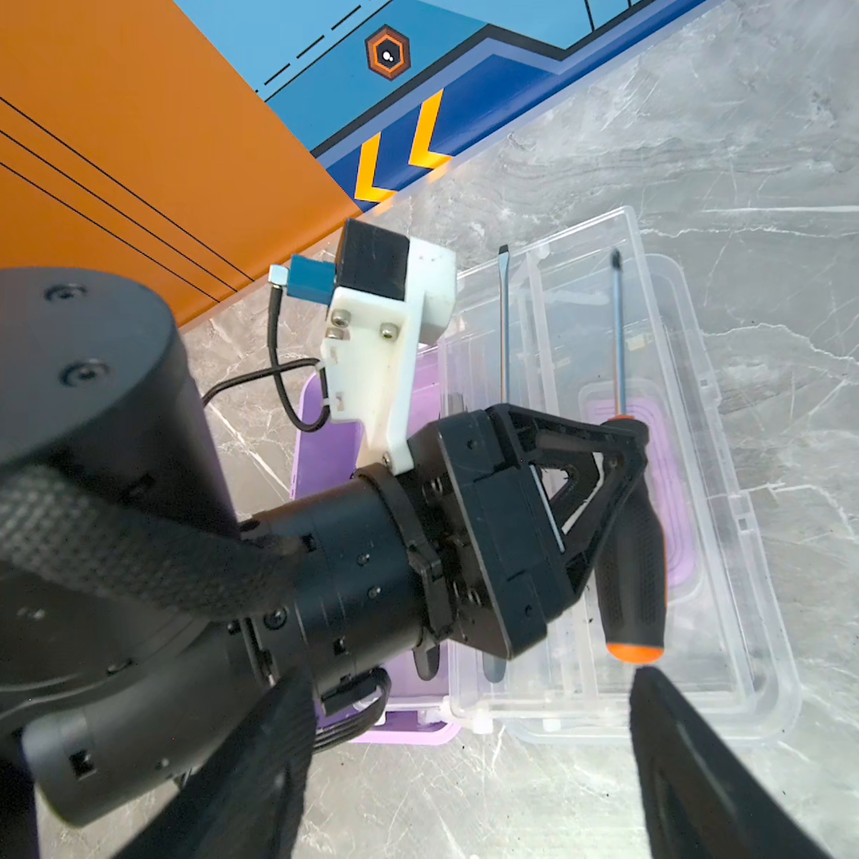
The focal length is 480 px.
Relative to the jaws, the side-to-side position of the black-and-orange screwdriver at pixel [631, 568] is 6.8 cm to the right.
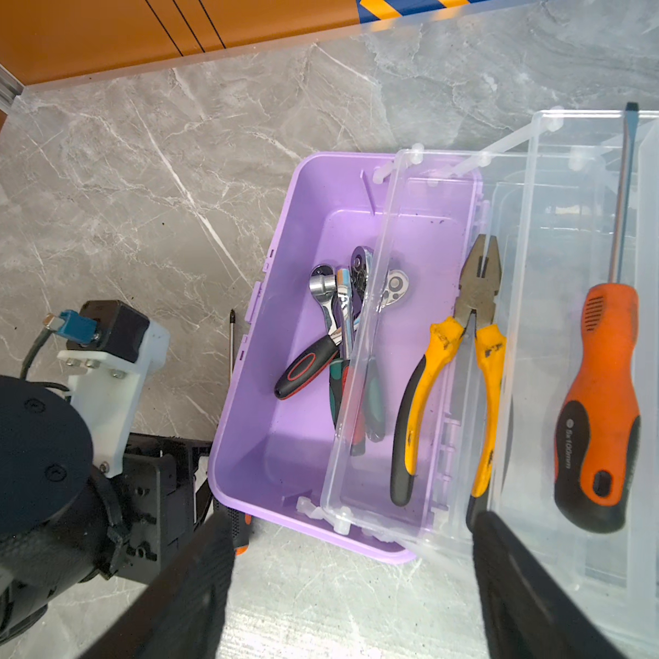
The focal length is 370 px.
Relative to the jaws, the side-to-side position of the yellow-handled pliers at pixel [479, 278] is 8.3 cm to the right.
